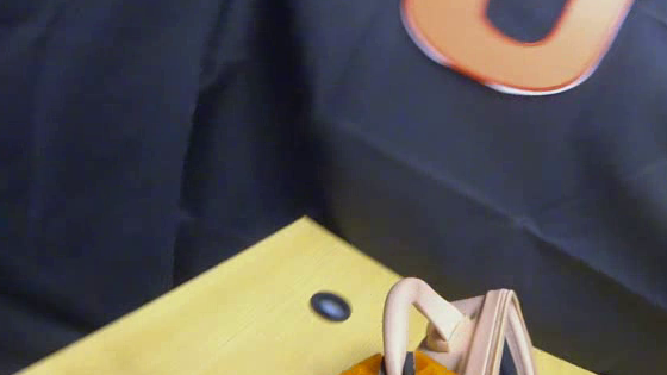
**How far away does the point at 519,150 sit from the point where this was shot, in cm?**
38.7 centimeters

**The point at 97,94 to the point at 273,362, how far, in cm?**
41.1 centimeters

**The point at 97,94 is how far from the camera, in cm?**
40.5 centimeters

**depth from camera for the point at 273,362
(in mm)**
310 millimeters

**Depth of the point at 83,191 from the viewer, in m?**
0.464 meters

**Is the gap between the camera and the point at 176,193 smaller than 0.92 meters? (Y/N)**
Y

